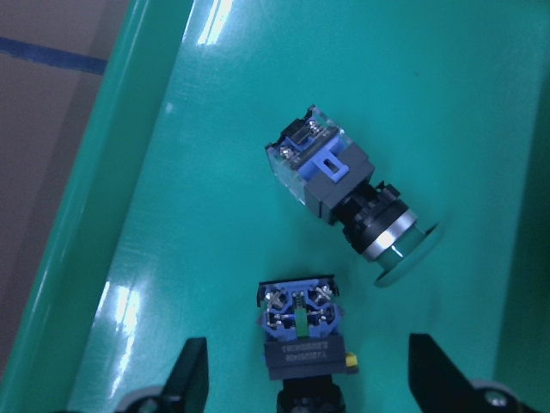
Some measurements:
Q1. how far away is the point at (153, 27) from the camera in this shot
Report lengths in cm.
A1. 20.1 cm.

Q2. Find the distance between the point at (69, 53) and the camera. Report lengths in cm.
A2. 21.8 cm.

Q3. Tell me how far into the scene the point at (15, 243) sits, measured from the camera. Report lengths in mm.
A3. 202 mm.

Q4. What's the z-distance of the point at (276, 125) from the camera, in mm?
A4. 207 mm.

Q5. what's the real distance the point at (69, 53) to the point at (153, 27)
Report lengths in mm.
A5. 55 mm.

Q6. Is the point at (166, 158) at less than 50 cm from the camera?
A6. Yes.

